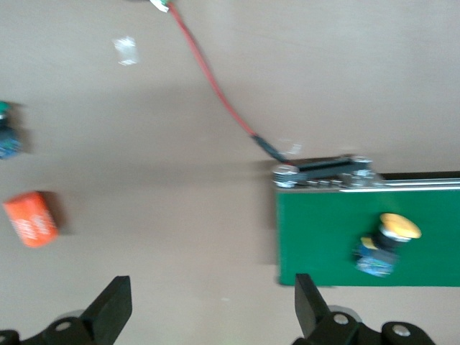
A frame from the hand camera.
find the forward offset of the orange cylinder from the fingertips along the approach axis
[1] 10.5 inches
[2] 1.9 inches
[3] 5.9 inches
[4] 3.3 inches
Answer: [1]
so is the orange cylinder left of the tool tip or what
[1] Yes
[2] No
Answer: [1]
